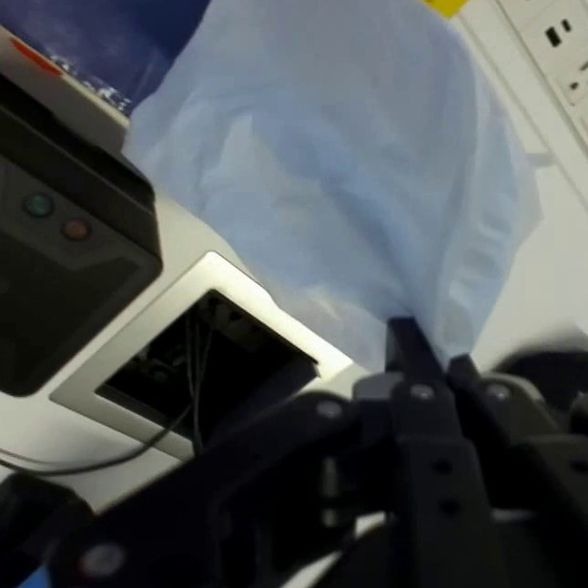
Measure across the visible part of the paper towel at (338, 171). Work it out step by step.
Actual size ~ 7.2 cm
Edge pixels: (253, 272), (457, 33)
Size in the image = sqrt((457 - 253)**2 + (272 - 33)**2) = 314 px
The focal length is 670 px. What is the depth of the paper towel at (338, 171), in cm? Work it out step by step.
Depth = focal length * actual size / size in the image = 670 * 7.2 / 314 = 15.4 cm
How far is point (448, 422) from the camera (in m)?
0.117
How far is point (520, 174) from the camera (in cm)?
14.9
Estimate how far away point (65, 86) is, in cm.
33.6
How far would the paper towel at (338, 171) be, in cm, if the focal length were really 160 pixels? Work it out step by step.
Depth = focal length * actual size / size in the image = 160 * 7.2 / 314 = 3.7 cm
